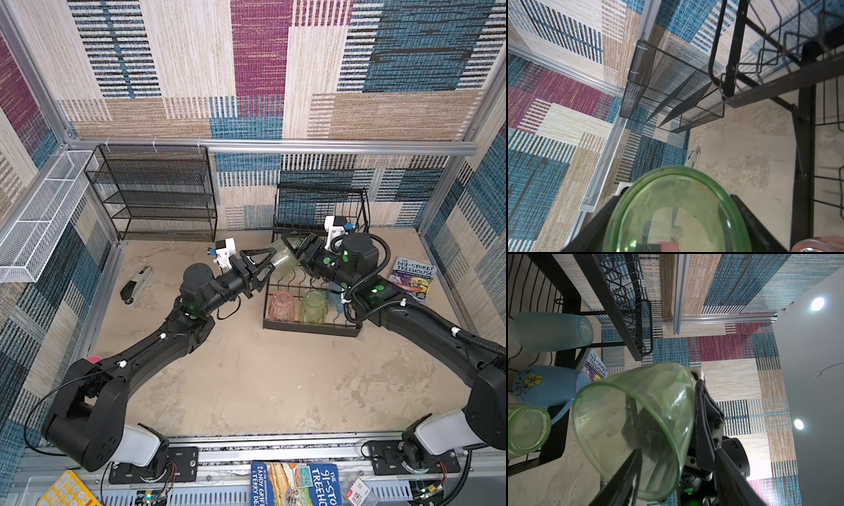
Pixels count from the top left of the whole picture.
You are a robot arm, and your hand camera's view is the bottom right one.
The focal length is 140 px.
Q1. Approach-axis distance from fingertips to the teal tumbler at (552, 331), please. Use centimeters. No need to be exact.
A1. 22 centimeters forward.

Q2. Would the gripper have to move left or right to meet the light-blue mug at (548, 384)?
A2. Left, no doubt.

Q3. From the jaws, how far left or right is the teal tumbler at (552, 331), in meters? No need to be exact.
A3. 0.25 meters left to line up with the teal tumbler at (552, 331).

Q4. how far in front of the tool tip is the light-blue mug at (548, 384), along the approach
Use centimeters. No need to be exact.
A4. About 17 centimeters along the axis.

